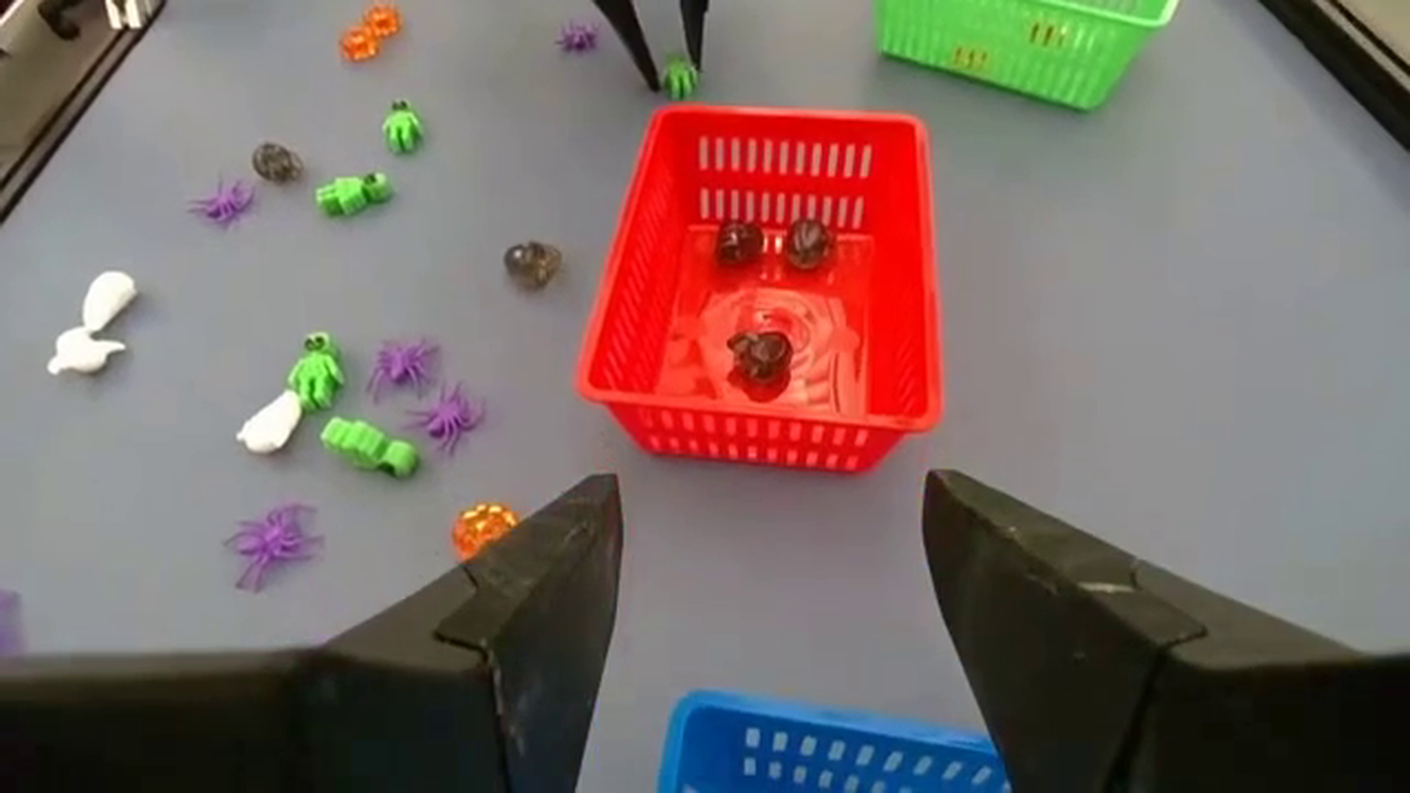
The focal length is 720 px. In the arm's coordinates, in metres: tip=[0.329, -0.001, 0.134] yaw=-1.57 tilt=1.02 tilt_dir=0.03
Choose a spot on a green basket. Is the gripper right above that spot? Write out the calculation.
Green basket: pixel (1049, 47)
Where the gripper would land: (758, 730)
Error right in the image: about 0.162 m
Error up in the image: about 0.307 m
Image right, in the arm's axes = (cos(yaw), sin(yaw)) = (cos(-1.57), sin(-1.57)) = (0.001, -1.000)
Image up, in the arm's axes = (-sin(yaw), cos(yaw)) = (1.000, 0.001)
Move = error right * image right + error up * image up = 0.162 * (0.001, -1.000) + 0.307 * (1.000, 0.001) = (0.307, -0.162) m
Target = tip + move = (0.329, -0.001) + (0.307, -0.162) = (0.636, -0.163) m
Distance to move = sqrt(0.307^2 + (-0.162)^2) = 0.347 m
Lined up (within 0.02 m)? 0.347 >= 0.02, so no
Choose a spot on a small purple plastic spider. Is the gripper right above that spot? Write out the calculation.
Small purple plastic spider: pixel (272, 540)
Where the gripper would land: (758, 730)
Error right in the image: about -0.173 m
Error up in the image: about 0.063 m
Image right, in the arm's axes = (cos(yaw), sin(yaw)) = (cos(-1.57), sin(-1.57)) = (0.001, -1.000)
Image up, in the arm's axes = (-sin(yaw), cos(yaw)) = (1.000, 0.001)
Move = error right * image right + error up * image up = -0.173 * (0.001, -1.000) + 0.063 * (1.000, 0.001) = (0.063, 0.173) m
Target = tip + move = (0.329, -0.001) + (0.063, 0.173) = (0.392, 0.172) m
Distance to move = sqrt(0.063^2 + 0.173^2) = 0.184 m
Lined up (within 0.02 m)? 0.184 >= 0.02, so no
